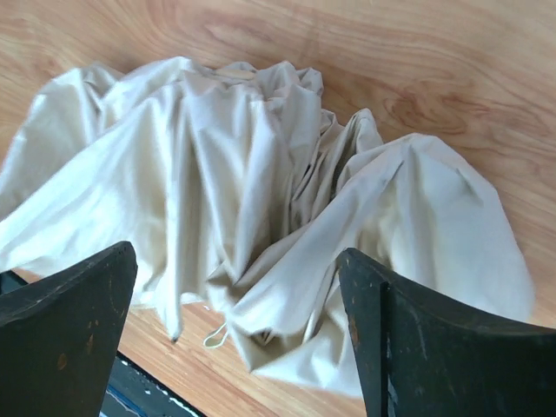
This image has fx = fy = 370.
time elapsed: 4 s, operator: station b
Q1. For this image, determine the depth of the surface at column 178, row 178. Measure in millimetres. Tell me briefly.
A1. I'd estimate 167 mm.

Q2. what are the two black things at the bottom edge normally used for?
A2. they're gripper fingers, used for grabbing and picking things up.

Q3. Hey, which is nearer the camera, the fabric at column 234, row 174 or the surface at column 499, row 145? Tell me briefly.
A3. Closer: the fabric at column 234, row 174

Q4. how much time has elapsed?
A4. 4 seconds have elapsed.

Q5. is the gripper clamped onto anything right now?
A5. no, it looks open

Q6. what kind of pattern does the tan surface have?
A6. wood grain

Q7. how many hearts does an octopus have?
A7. an octopus has three hearts.

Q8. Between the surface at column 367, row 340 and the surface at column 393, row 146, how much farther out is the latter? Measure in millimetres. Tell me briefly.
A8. Around 63 mm, I think.

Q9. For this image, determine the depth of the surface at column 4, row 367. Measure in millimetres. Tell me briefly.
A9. 68 mm or so.

